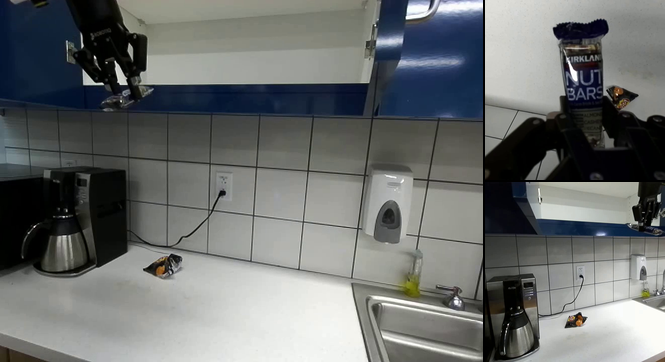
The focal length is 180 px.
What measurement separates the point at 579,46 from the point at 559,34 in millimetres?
17

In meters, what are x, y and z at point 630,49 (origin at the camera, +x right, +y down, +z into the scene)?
(0.203, -0.153, 0.726)

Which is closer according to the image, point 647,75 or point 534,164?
point 534,164

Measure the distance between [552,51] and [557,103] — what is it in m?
0.28

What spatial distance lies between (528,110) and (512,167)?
928 millimetres

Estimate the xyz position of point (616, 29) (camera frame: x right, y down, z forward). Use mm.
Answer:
(147, -217, 688)

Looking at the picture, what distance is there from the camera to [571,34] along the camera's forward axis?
13.6cm

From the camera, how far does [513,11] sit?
2.256 feet

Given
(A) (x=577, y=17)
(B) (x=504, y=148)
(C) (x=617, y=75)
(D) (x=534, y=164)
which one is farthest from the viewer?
(C) (x=617, y=75)

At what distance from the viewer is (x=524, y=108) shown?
97.8 cm

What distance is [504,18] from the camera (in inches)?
27.88

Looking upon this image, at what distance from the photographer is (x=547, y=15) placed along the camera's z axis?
68.3 centimetres

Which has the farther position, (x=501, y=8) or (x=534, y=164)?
(x=501, y=8)

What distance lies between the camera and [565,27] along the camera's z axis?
135mm

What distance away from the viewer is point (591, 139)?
6.30 inches

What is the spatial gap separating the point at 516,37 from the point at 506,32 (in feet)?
0.15

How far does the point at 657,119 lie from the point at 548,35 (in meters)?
0.66

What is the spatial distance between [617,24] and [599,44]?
587mm

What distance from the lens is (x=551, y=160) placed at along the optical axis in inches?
30.74

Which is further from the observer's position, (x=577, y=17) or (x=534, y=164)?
(x=577, y=17)

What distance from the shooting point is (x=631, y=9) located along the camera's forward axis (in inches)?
25.38

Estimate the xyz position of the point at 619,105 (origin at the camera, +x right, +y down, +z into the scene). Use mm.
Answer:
(200, 73, 872)

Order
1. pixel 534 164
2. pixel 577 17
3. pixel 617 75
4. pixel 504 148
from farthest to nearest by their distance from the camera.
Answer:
1. pixel 617 75
2. pixel 577 17
3. pixel 534 164
4. pixel 504 148
